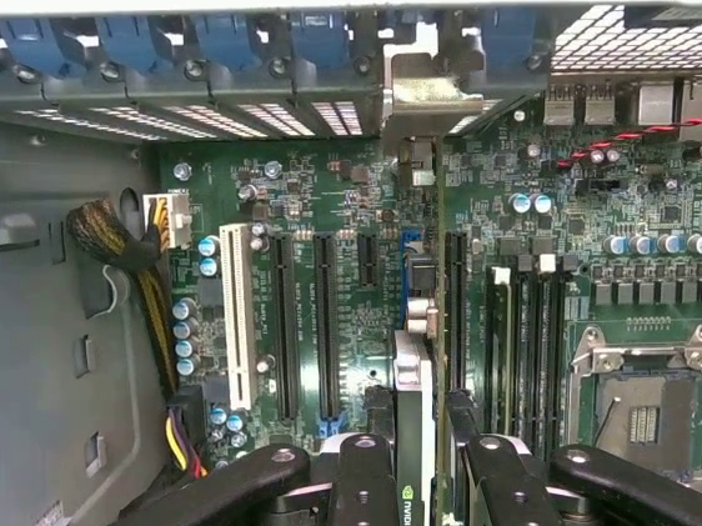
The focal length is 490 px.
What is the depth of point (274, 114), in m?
0.151
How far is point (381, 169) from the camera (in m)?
0.229
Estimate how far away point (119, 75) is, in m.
0.117
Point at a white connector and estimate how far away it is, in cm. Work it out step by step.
Position in the image: (235, 236)
Endpoints: (235, 224), (243, 407)
Size in pixels = √((243 - 235)² + (407 - 224)²) = 183 px
Physical size ≈ 8.6 cm
Depth = focal length · physical size / size in pixels = 490 · 8.6 / 183 = 23.0 cm
